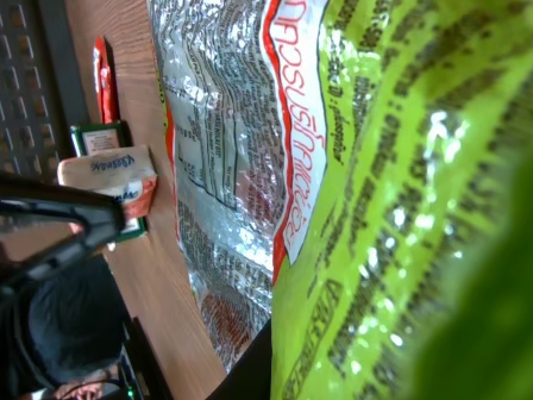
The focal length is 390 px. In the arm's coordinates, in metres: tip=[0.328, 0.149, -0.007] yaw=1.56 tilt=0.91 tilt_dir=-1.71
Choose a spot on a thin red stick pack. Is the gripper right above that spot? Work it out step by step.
Thin red stick pack: at (104, 77)
Going straight down, the gripper lands at: (320, 331)
Offset right in the image: about -0.292 m
Offset up in the image: about 0.050 m
Image right, in the arm's axes = (cos(yaw), sin(yaw)) = (cos(1.56), sin(1.56)) = (0.011, 1.000)
Image up, in the arm's axes = (-sin(yaw), cos(yaw)) = (-1.000, 0.011)
Move = offset right * image right + offset up * image up = -0.292 * (0.011, 1.000) + 0.050 * (-1.000, 0.011) = (-0.053, -0.291) m
Goal = tip + move = (0.328, 0.149) + (-0.053, -0.291) = (0.275, -0.142) m
Length of the move = sqrt((-0.053)^2 + (-0.291)^2) = 0.296 m
Lined up (within 0.02 m)? 0.296 >= 0.02, so no
